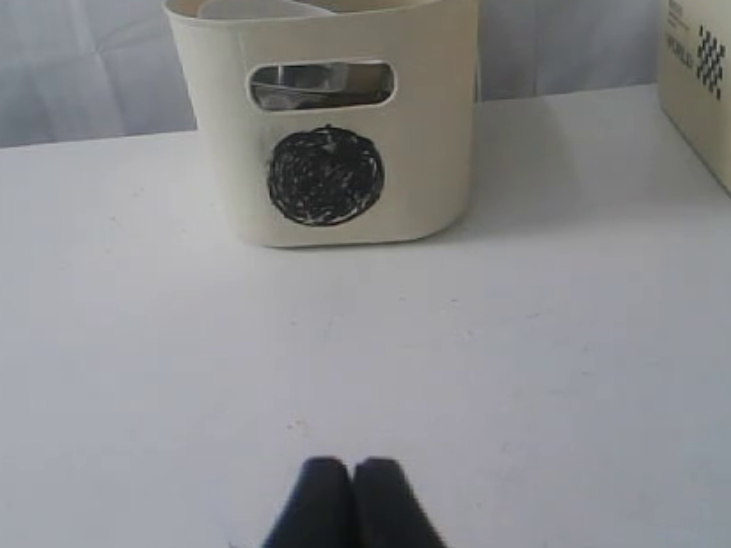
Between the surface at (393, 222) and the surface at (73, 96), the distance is 393 millimeters.
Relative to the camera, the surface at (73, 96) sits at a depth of 768 millimeters.
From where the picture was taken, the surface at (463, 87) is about 484 millimeters away.
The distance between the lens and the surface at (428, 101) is 472 millimeters.
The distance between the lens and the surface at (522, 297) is 469 millimeters.
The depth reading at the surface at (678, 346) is 423 millimeters.
